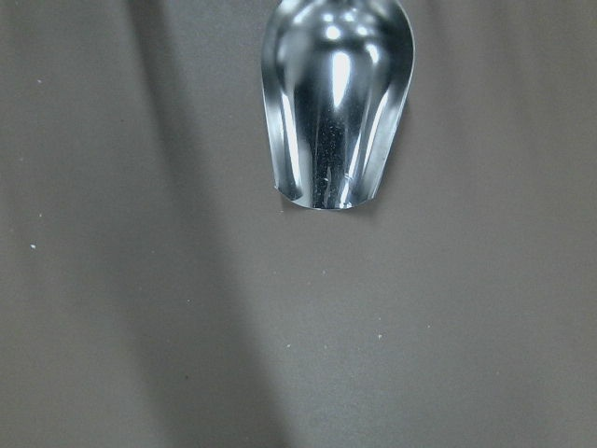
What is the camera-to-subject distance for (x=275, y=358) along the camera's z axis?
319 mm

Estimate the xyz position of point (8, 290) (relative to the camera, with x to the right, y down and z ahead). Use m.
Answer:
(-0.213, 0.050, 0.315)

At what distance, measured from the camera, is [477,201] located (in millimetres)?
311

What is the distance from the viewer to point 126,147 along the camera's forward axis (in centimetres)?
30.9

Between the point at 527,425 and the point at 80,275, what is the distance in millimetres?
349

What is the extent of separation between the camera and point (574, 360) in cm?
31.9

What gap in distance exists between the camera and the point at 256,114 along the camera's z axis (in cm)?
30.8

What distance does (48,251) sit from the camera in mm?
313

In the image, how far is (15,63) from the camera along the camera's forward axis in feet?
1.002

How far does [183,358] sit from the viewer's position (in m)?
0.318

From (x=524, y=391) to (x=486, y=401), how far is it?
2.9 centimetres

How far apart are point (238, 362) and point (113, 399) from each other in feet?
0.318

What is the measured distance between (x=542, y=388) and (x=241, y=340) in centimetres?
22.7

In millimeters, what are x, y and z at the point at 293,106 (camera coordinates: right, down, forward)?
(-4, -76, 284)

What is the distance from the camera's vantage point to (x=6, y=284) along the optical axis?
0.314 m

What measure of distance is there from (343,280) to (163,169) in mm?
153

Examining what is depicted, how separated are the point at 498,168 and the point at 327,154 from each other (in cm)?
12.6

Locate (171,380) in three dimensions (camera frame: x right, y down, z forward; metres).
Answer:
(-0.095, 0.117, 0.319)
